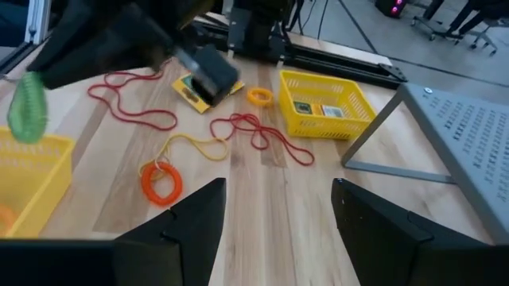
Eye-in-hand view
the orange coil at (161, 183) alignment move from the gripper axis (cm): 12.1 to the left, then 9.6 down
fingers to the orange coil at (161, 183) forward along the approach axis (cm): 17.4
